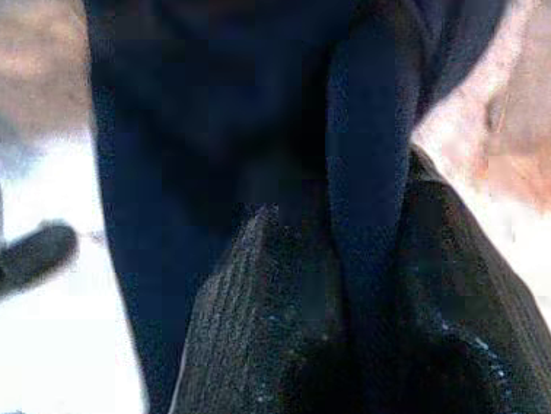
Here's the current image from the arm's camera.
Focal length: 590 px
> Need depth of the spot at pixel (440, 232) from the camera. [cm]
Depth: 6.8 cm.
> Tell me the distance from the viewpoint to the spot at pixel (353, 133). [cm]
Estimated at 7.1 cm.
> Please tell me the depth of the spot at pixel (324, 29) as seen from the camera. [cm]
It's roughly 7.7 cm from the lens.
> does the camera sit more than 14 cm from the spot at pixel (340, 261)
No
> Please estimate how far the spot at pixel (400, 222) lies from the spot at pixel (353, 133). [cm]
I'd say 1.2 cm.
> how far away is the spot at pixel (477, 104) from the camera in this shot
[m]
0.969 m from the camera.
